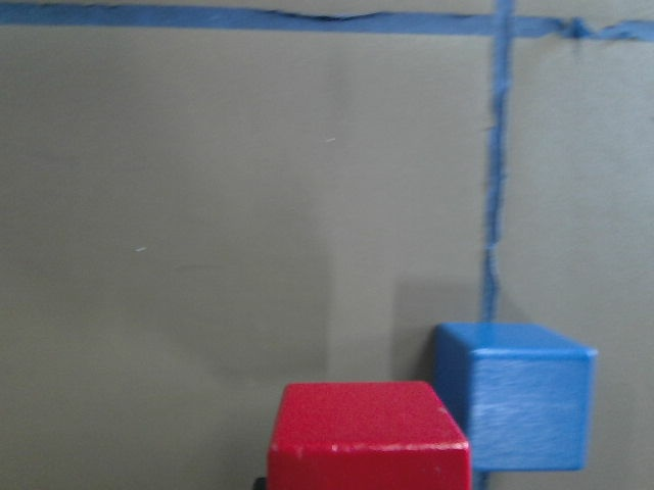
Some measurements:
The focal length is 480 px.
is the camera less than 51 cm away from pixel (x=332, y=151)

yep

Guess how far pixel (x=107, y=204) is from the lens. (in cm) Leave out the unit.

22.0

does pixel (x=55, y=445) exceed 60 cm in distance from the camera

nope

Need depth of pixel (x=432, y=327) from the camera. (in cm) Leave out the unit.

23.3

